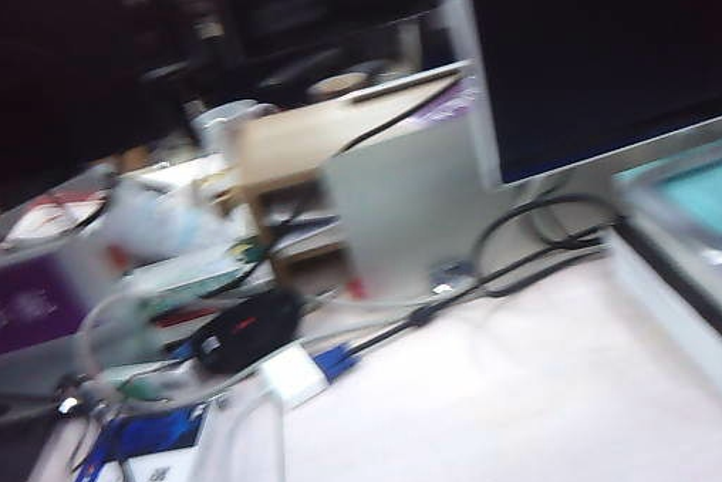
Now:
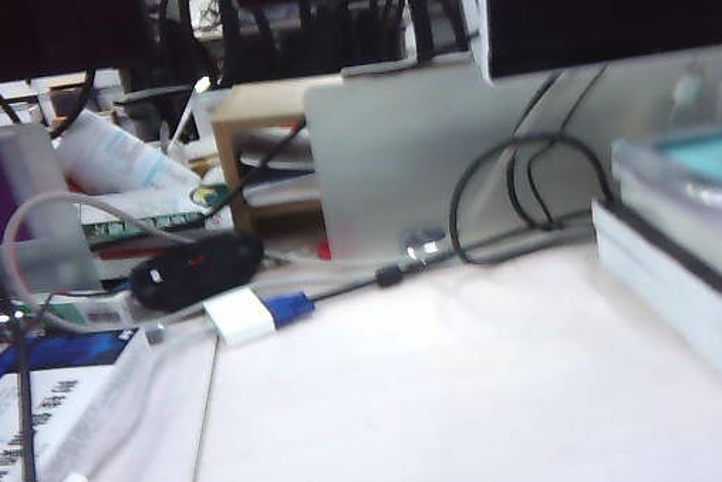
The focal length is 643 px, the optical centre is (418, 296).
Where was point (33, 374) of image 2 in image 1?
[130, 463]
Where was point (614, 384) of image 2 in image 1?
[639, 428]
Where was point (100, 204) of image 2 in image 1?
[154, 288]
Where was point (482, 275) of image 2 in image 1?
[507, 304]
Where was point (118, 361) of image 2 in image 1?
[199, 440]
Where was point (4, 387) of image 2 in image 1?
[108, 478]
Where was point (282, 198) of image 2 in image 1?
[312, 245]
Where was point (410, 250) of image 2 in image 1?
[438, 289]
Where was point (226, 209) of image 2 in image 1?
[266, 263]
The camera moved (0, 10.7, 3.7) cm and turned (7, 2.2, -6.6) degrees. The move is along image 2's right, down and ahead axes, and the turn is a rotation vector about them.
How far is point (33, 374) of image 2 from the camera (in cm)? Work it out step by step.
In image 1: (130, 463)
Lens distortion: small
Corrected for the turn = (130, 463) rotated by (-7, -2.2, 6.6) degrees = (65, 516)
Disparity in y = 516 − 374 = 142 px
Pixels from centre = 516 − 296 = 220 px
Depth = (focal length × move down − pixels from centre × move ahead) / disparity = (643 × 10.7 − 220 × 3.7) / 142 = (6880.1 − 814) / 142 = 6066.1 / 142 = 42.7 cm
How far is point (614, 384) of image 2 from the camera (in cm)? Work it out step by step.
In image 1: (639, 428)
Lens distortion: small
Corrected for the turn = (639, 428) rotated by (-7, -2.2, 6.6) degrees = (598, 534)
Disparity in y = 534 − 384 = 150 px
Pixels from centre = 534 − 296 = 238 px
Depth = (focal length × move down − pixels from centre × move ahead) / disparity = (643 × 10.7 − 238 × 3.7) / 150 = (6880.1 − 880.6) / 150 = 5999.5 / 150 = 40.0 cm
